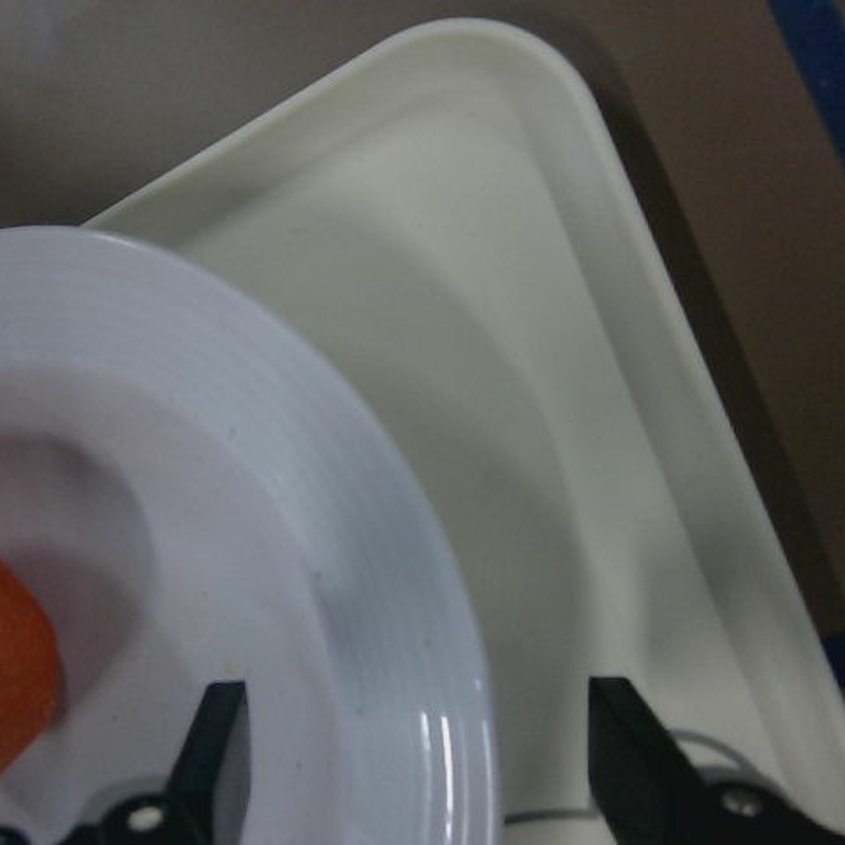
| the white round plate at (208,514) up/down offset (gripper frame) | 3.0 cm up |
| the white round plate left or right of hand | left |
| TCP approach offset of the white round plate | 4.4 cm |
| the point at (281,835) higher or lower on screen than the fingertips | lower |
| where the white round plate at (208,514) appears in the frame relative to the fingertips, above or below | above |
